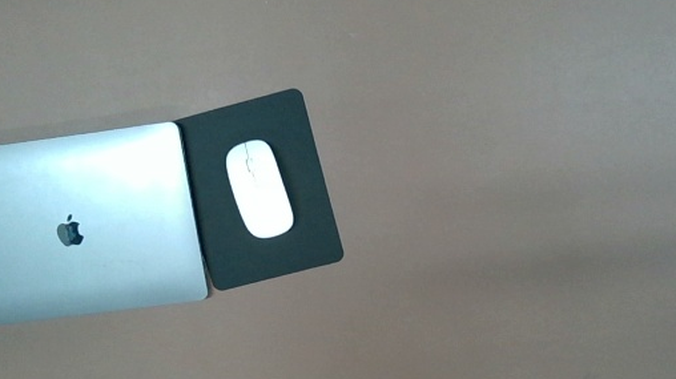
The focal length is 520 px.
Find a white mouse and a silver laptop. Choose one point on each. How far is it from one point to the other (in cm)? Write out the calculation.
White mouse: pixel (258, 189), depth ≈ 59.0 cm
Silver laptop: pixel (75, 225), depth ≈ 60.3 cm
Gap across the image ≈ 22.3 cm
Depth gap = 60.3 − 59.0 = 1.3 cm
Straight-line distance = √(gap across the image² + depth gap²) = √(22.3² + 1.3²) = 22.3 cm
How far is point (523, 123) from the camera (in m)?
0.596
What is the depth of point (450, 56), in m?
0.584
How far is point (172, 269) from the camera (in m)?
0.612
